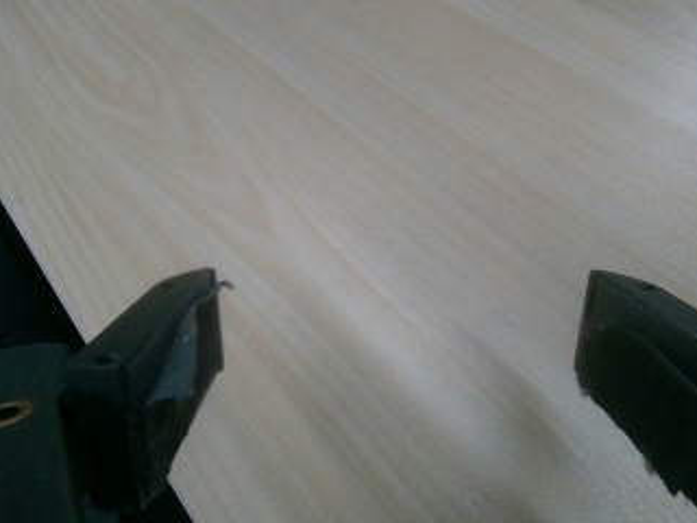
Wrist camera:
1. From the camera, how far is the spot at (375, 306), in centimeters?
Maybe 14.1 centimeters.
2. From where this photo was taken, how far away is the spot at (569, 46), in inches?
About 7.4 inches from the camera.
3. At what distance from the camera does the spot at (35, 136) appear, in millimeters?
191 millimeters from the camera.
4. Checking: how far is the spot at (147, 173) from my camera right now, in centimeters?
About 17.5 centimeters.
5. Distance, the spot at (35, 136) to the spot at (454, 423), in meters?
About 0.192 meters apart.
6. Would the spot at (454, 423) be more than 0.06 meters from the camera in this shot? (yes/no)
yes
